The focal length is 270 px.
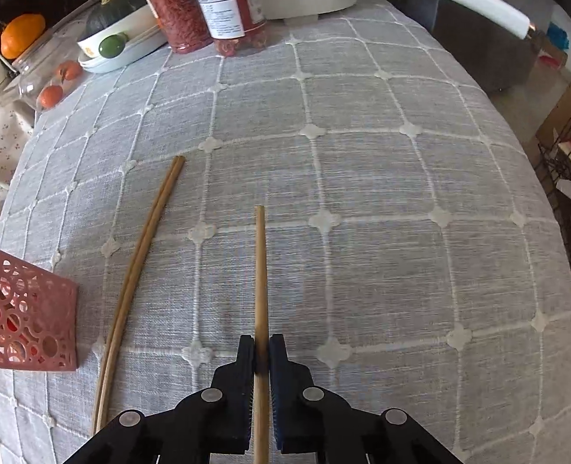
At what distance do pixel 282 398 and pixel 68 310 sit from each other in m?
0.164

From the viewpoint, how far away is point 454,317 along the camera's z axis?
0.118 m

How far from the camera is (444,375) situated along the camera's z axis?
0.106 metres

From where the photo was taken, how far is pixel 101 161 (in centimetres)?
19.3

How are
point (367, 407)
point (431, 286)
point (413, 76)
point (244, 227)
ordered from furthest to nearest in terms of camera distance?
1. point (413, 76)
2. point (244, 227)
3. point (431, 286)
4. point (367, 407)

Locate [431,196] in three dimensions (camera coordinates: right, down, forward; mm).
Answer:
(90, -25, 148)

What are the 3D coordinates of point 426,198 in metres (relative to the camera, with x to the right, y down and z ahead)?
(0.086, -0.023, 0.148)

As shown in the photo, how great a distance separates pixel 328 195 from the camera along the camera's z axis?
0.154 metres

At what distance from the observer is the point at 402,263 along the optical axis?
134 millimetres

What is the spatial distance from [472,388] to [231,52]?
330 mm

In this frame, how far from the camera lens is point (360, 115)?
0.178 meters

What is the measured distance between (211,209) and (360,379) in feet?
0.418

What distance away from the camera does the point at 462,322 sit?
11.6cm

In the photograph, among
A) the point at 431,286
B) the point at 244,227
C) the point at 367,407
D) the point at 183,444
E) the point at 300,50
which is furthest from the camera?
the point at 300,50

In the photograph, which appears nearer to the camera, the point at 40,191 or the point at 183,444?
the point at 183,444

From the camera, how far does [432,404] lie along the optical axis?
0.101 meters

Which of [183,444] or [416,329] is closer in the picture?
[183,444]

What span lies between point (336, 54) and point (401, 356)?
25.3 cm

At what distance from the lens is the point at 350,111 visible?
7.12 inches

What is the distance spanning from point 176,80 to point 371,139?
0.197 meters

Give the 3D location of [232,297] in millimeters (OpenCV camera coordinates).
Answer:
(-28, 34, 136)

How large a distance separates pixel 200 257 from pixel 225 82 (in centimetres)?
16.4

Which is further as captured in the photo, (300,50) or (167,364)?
(300,50)
